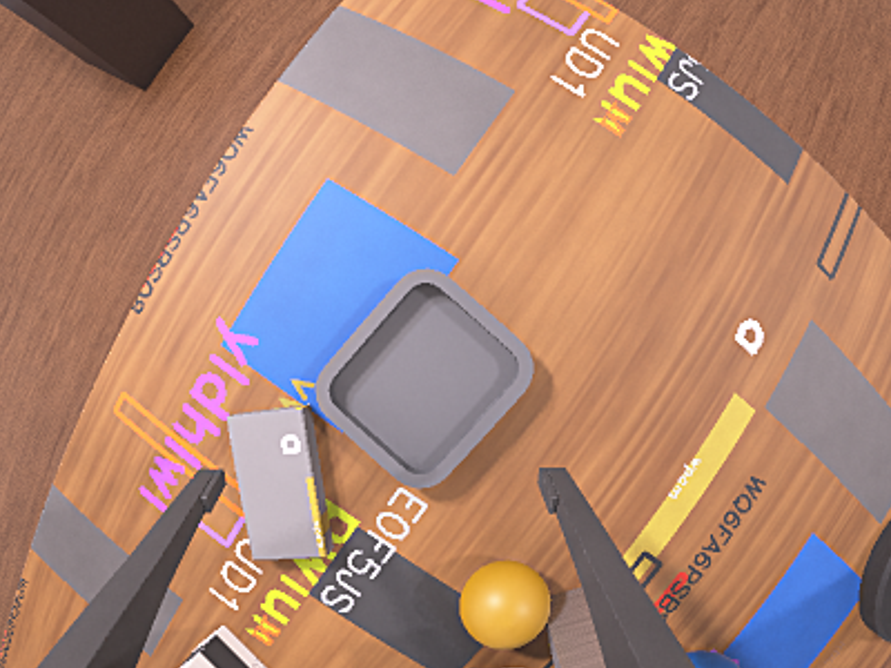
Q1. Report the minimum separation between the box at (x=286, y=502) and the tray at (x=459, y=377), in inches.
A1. 0.3

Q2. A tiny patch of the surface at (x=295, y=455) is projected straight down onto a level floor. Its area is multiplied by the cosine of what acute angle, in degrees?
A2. 1

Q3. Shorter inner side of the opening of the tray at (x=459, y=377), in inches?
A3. 2.2

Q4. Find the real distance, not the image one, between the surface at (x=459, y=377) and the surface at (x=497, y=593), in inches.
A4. 3.6

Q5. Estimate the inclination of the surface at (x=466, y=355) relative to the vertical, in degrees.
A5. 90

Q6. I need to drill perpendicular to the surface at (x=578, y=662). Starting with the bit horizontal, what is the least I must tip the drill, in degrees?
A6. 0

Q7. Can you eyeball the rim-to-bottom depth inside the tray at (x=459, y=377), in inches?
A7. 0.4

